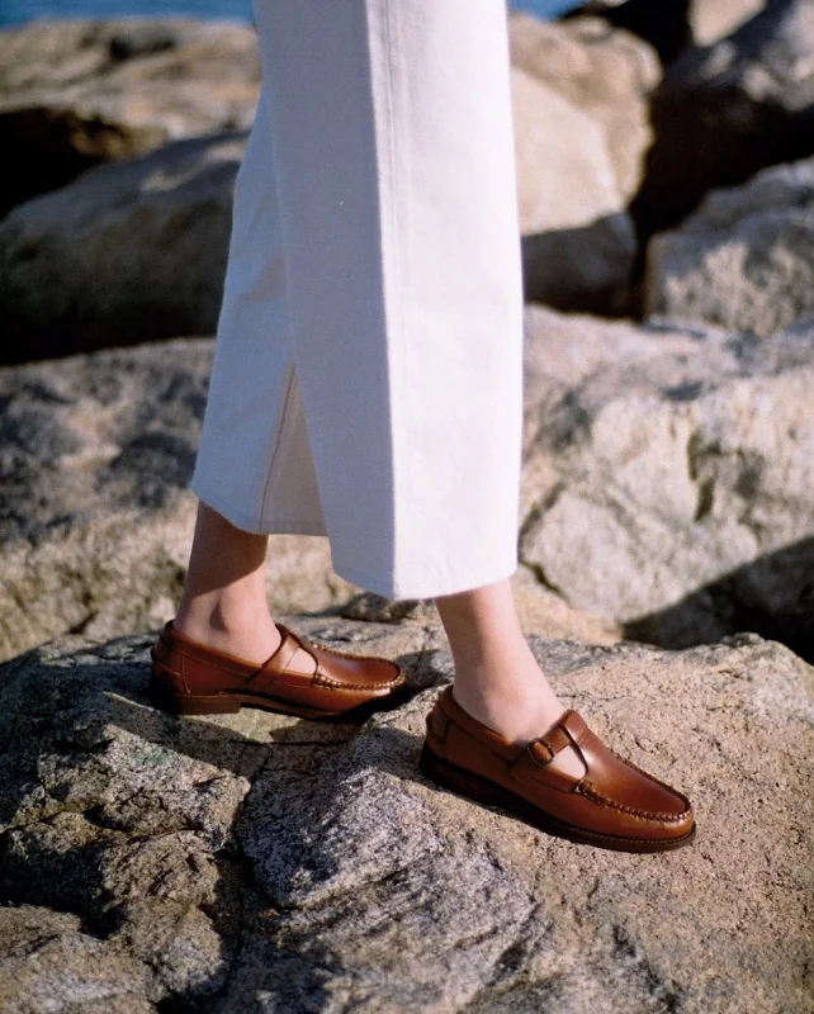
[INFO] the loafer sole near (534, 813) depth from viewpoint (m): 1.46
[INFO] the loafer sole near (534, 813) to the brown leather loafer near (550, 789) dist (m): 0.03
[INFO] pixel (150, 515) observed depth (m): 1.97
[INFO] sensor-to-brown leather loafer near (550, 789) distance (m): 1.45
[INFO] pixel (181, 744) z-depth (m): 1.58
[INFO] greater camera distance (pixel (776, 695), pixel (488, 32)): pixel (776, 695)
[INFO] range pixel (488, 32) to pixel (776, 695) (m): 0.70
